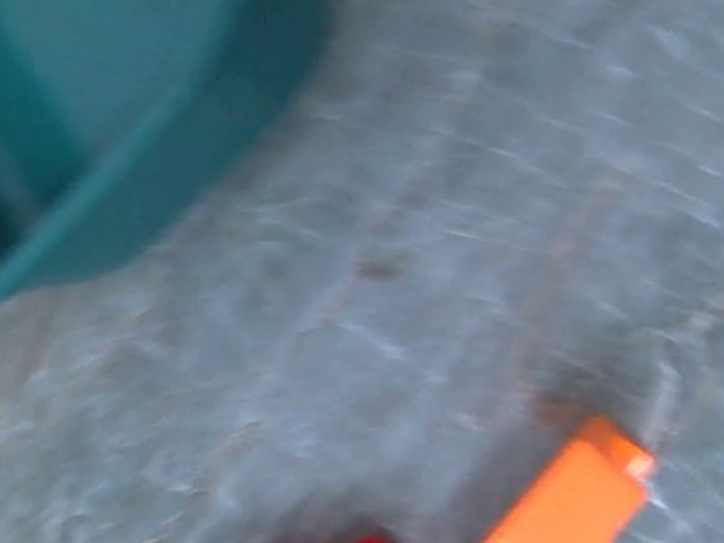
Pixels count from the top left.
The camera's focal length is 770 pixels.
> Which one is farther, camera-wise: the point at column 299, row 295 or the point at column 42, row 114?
The point at column 42, row 114
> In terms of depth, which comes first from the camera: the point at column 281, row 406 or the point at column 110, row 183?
The point at column 110, row 183
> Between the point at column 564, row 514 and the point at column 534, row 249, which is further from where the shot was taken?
The point at column 534, row 249
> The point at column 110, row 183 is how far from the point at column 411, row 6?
9.7cm
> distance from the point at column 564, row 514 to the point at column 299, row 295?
10.2cm
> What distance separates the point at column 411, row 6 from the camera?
21.7cm
